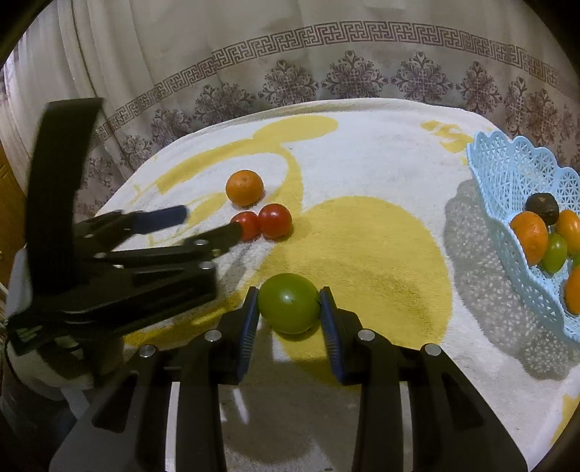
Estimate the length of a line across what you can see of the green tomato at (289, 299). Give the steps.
True size ≈ 3.4 cm
Opposite edges: (289, 273), (289, 334)
Size in the image = 334 - 273 = 61 px
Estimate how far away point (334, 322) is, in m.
0.088
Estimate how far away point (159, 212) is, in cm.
17.8
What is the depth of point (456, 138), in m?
0.203
